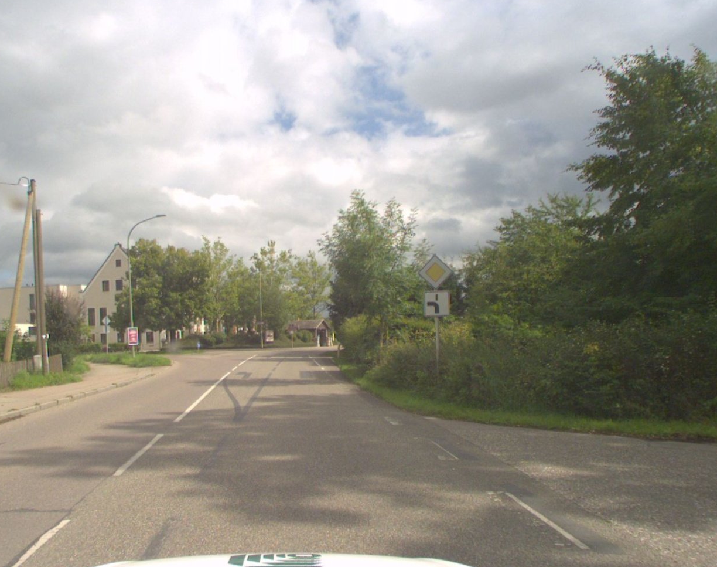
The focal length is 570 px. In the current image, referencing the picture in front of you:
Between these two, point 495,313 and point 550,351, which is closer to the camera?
point 550,351

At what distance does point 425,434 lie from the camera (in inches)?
357

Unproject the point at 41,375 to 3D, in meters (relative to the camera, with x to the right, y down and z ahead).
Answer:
(-11.69, 3.30, 19.15)

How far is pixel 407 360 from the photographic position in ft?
53.5

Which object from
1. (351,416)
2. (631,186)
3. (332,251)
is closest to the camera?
(351,416)

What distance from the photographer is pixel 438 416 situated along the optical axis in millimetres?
11283

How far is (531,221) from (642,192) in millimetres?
9583

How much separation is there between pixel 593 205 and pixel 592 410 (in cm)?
1834

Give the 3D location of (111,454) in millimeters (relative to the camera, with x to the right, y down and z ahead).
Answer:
(-3383, 2294, 7157)

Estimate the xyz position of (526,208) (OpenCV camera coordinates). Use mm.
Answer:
(7113, -3133, 27059)

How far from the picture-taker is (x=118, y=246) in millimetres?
72142

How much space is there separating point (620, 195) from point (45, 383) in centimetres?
1907

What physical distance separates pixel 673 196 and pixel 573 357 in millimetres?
4302

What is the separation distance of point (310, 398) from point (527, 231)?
14.6m

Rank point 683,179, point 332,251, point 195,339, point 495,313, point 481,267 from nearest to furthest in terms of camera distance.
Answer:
point 683,179 → point 332,251 → point 495,313 → point 481,267 → point 195,339

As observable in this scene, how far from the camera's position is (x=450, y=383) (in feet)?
41.5

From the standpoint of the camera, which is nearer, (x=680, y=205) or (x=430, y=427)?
(x=430, y=427)

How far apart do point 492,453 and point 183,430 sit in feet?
16.3

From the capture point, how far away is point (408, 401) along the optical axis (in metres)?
13.0

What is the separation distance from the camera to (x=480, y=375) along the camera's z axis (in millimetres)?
12213

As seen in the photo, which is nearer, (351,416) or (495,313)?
(351,416)

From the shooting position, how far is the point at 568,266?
54.9 ft

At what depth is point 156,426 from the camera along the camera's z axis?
9595mm
